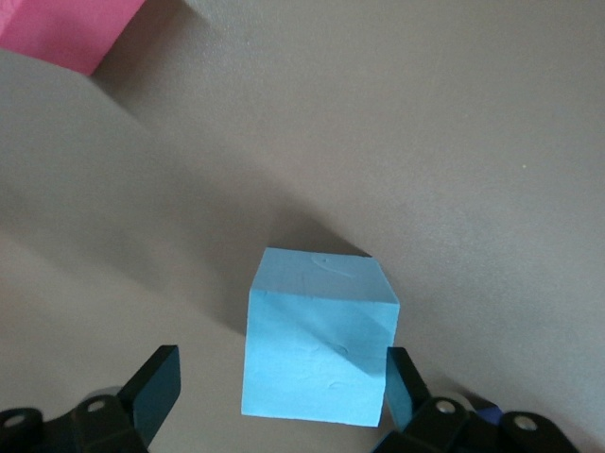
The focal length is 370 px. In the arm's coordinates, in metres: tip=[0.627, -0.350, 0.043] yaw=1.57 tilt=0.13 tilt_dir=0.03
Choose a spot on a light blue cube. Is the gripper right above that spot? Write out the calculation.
Light blue cube: at (316, 346)
Where the gripper would land: (282, 368)
Offset right in the image ≈ 0.015 m
Offset up in the image ≈ 0.018 m
Image right, in the arm's axes = (cos(yaw), sin(yaw)) = (cos(1.57), sin(1.57)) = (0.001, 1.000)
Image up, in the arm's axes = (-sin(yaw), cos(yaw)) = (-1.000, 0.001)
Move = offset right * image right + offset up * image up = 0.015 * (0.001, 1.000) + 0.018 * (-1.000, 0.001) = (-0.018, 0.015) m
Target = tip + move = (0.627, -0.350) + (-0.018, 0.015) = (0.609, -0.335) m
Distance to move = sqrt((-0.018)^2 + 0.015^2) = 0.023 m
Lined up (within 0.02 m)? 0.023 >= 0.02, so no
